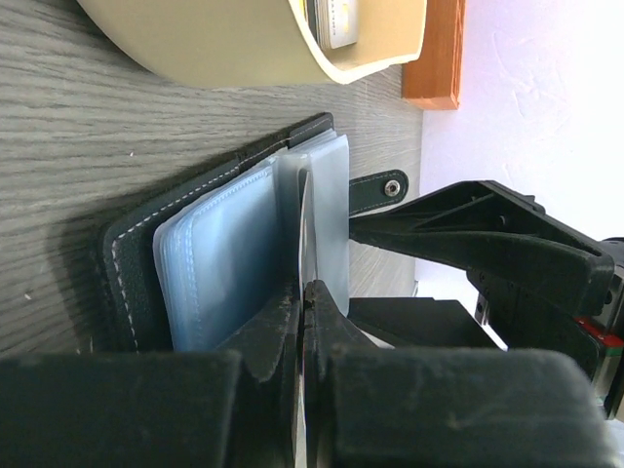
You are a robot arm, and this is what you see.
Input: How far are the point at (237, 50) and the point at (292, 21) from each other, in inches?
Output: 0.5 in.
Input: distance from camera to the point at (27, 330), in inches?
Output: 2.8 in.
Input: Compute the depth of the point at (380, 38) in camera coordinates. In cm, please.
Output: 20.3 cm.
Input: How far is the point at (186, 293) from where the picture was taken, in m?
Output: 0.092 m.
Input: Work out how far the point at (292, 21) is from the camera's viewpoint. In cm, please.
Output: 6.0 cm.
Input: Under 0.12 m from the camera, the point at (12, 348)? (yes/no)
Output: Yes.
